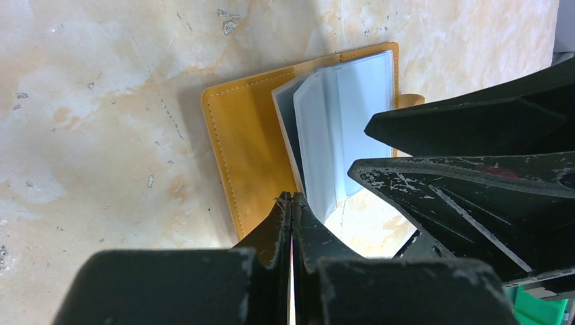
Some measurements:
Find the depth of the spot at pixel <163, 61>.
Somewhere near 13.3 centimeters.

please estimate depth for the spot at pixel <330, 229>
Around 23.5 centimeters.

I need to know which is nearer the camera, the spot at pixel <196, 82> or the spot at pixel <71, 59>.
The spot at pixel <71, 59>, I think.

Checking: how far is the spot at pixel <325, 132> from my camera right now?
Roughly 18.6 centimeters from the viewpoint.

